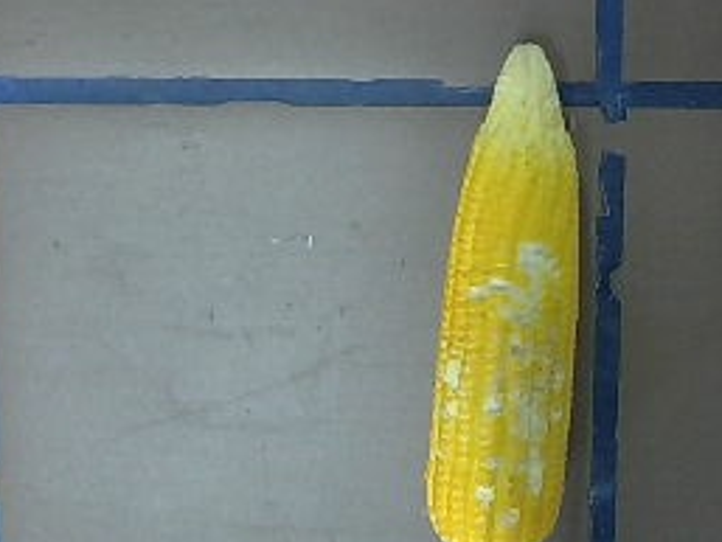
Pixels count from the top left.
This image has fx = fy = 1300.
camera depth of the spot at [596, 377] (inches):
19.7
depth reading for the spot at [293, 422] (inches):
20.2
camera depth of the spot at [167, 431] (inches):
20.3
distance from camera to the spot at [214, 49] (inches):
19.0
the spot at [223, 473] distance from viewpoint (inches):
20.4
